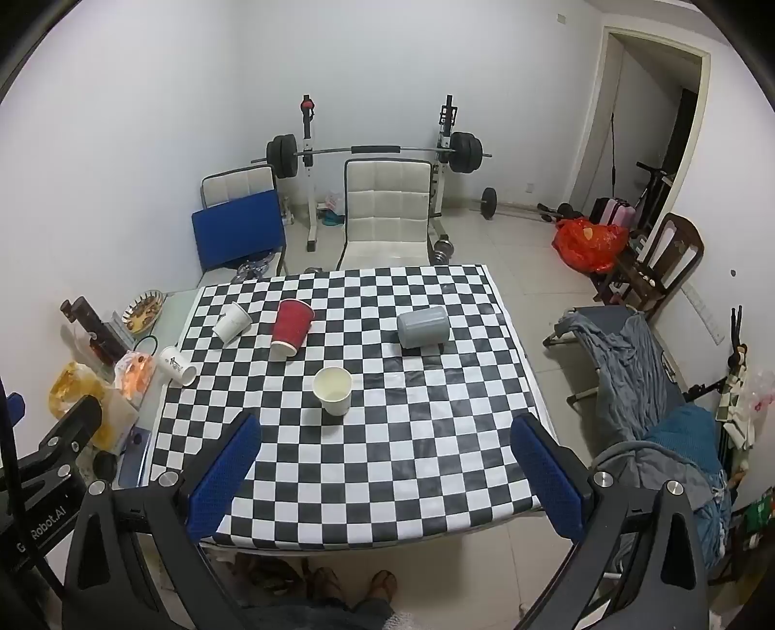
Q: I'm curious how wide the red cup is. (Unit: meters)
A: It's about 0.080 metres across.
Q: What's the 3D distance the checkered cloth at column 418, row 460 to the red cup at column 294, row 313 (meters)?
A: About 0.419 metres apart.
Q: For the checkered cloth at column 418, row 460 and the red cup, which is farther from the camera?
A: It would be the red cup.
